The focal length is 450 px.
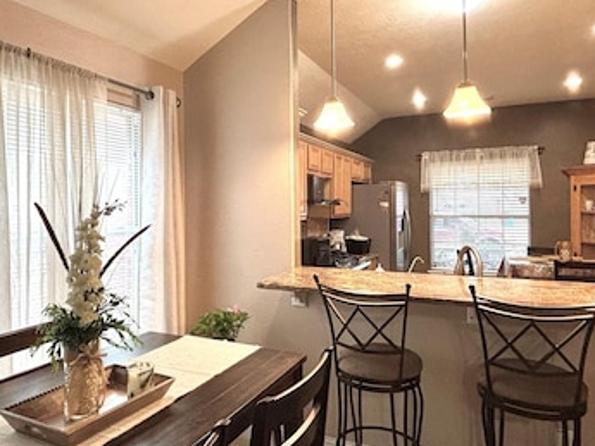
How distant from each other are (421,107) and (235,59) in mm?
3526

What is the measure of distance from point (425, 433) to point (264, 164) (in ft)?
5.97

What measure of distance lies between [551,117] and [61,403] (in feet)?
20.2

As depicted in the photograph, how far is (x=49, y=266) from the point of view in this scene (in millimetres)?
2293

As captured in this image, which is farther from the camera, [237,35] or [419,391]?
[237,35]

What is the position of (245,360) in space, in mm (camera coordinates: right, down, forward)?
(-223, 566, 1855)

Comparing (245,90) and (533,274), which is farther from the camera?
(533,274)

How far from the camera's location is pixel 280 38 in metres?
2.91

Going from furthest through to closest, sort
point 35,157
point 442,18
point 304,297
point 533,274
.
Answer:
point 533,274
point 442,18
point 304,297
point 35,157

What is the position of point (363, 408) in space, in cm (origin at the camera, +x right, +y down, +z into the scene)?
(35, 104, 259)

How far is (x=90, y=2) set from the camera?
2404 millimetres

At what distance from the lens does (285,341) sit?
9.20 feet

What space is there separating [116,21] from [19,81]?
0.78 meters

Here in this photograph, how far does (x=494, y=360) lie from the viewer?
6.43 feet

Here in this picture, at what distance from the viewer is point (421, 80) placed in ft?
15.6

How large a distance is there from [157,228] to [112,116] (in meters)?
0.79

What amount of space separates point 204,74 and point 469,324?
239 centimetres

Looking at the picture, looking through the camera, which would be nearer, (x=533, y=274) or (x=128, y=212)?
(x=128, y=212)

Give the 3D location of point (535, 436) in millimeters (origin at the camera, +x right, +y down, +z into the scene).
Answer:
(1112, 1004, 2239)

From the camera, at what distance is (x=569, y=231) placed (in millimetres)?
5622

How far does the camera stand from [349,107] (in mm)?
5440

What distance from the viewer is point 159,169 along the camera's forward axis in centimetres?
298

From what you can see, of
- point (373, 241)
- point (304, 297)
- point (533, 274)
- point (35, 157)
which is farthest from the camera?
point (373, 241)
